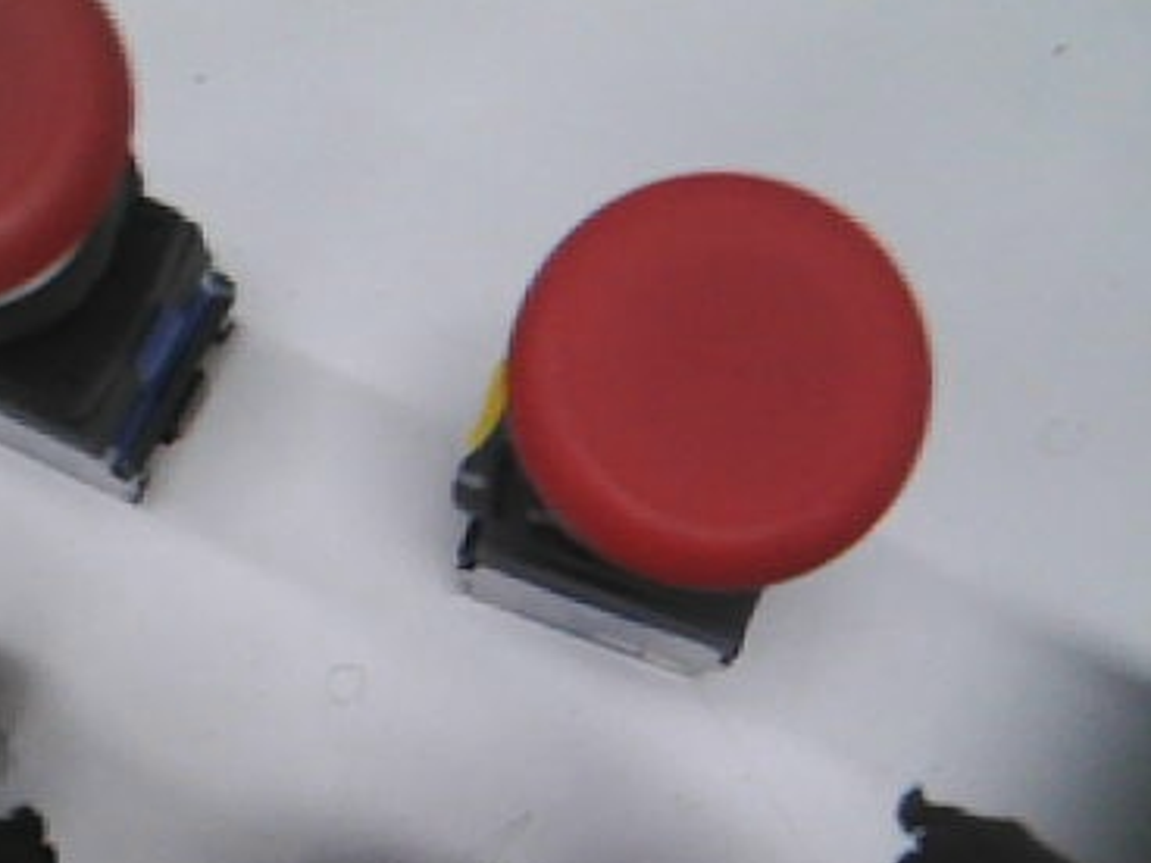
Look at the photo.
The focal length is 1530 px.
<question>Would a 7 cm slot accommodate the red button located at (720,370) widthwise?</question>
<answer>yes</answer>
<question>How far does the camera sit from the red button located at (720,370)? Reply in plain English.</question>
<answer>Roughly 13.6 cm.</answer>
